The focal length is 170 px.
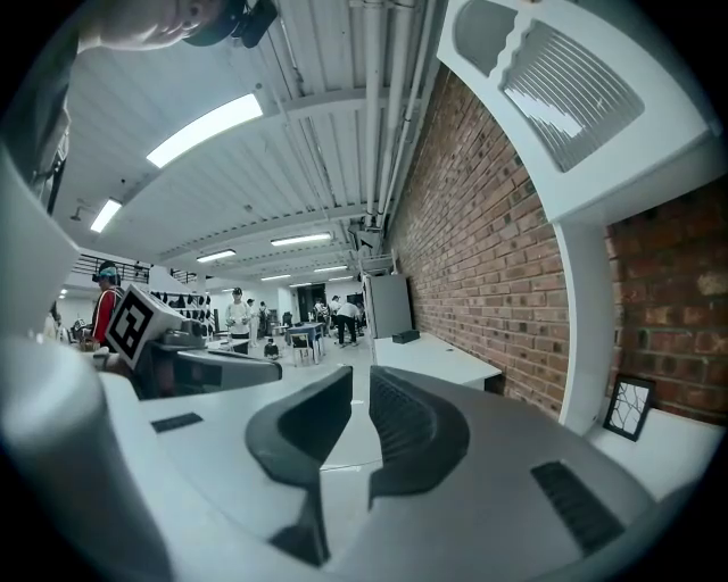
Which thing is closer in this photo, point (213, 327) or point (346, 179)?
point (346, 179)

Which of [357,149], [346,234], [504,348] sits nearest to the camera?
[504,348]

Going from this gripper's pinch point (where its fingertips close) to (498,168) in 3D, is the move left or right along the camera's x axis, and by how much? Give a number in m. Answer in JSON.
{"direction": "right", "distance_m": 0.606}

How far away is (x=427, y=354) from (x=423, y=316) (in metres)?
0.789

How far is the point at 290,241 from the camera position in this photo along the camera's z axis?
3.206 metres

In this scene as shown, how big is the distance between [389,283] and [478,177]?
66.29 inches

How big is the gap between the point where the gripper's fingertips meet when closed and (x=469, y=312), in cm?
113.5

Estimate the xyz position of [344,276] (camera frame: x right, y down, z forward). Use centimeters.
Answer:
(-49.3, -22.2, 430.0)

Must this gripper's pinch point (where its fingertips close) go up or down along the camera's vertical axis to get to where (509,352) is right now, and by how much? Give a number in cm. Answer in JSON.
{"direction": "down", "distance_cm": 27.3}

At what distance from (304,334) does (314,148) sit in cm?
310.4

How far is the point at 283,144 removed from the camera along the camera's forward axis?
57.68 inches

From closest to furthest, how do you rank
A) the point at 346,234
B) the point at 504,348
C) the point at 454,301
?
1. the point at 504,348
2. the point at 454,301
3. the point at 346,234

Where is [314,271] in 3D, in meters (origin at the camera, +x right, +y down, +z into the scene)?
(-1.208, -0.356, 4.131)

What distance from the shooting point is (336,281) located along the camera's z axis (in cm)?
426.6

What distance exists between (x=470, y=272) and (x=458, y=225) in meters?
0.310

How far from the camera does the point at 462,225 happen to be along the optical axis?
951 mm

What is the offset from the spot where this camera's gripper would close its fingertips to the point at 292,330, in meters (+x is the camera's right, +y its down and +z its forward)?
(-1.428, 0.855, 3.182)

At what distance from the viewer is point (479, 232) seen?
80.5 cm

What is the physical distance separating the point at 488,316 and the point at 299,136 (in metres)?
2.274

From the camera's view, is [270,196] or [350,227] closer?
[270,196]

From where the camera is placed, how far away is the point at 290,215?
9.753ft

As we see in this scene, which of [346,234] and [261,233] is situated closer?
[261,233]

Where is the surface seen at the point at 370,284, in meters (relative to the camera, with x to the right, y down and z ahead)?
(0.088, -0.011, 2.290)

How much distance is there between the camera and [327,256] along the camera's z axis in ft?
13.452

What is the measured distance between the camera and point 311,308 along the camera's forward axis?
4137 millimetres

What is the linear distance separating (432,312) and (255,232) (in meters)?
3.394

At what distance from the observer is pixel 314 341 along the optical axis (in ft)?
11.177
